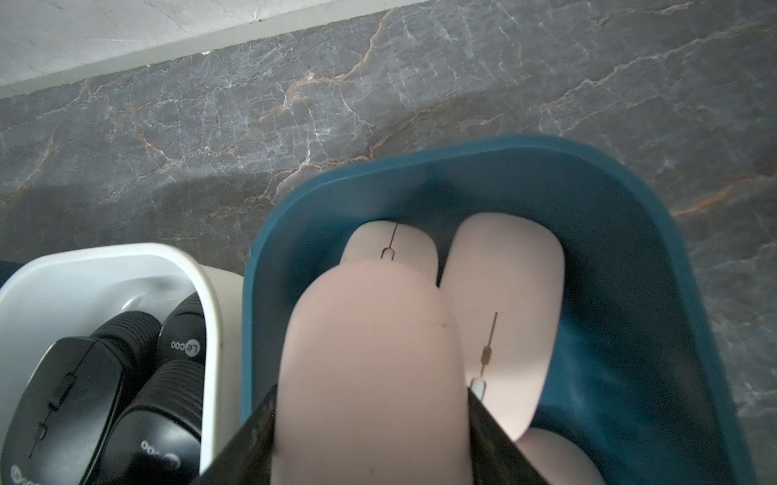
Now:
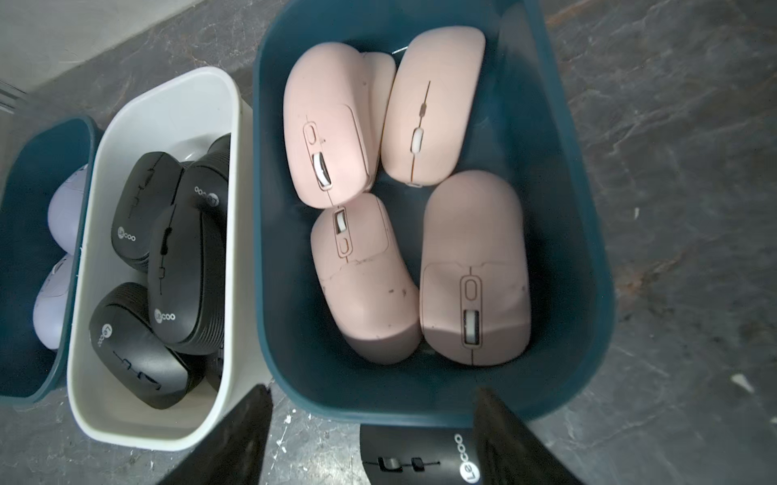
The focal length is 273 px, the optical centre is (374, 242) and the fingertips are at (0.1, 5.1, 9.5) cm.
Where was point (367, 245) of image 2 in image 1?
out of view
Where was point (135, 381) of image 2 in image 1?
out of view
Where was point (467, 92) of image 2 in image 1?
[547, 340]
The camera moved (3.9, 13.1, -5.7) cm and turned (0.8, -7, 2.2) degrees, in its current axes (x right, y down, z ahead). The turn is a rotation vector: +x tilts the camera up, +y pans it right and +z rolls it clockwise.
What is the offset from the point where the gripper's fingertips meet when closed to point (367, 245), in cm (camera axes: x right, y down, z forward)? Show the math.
Same point in image 1: out of view, so can't triangulate
Depth by eye ≈ 17.0 cm
Right of the camera = (x − centre x) × depth / focal length = (367 − 374) × 17.0 / 273 = -0.4 cm
Down from the camera = (y − centre y) × depth / focal length = (245 − 242) × 17.0 / 273 = 0.2 cm
Offset = (right, down, depth) − fingertips = (-0.4, 0.2, 17.0) − (0.1, 5.1, 9.5) = (-0.5, -4.9, 7.5) cm
Would the fingertips close on that exact spot? no
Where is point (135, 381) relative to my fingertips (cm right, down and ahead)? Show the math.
Same point in image 1: out of view, so can't triangulate
Depth by eye ≈ 20.1 cm
Right of the camera ≈ -17.6 cm
Down from the camera ≈ 9.6 cm
Offset = (right, down, depth) − fingertips = (-17.6, 9.6, 20.1) − (0.1, 5.1, 9.5) = (-17.7, 4.5, 10.6) cm
Would the fingertips close on that exact spot? no
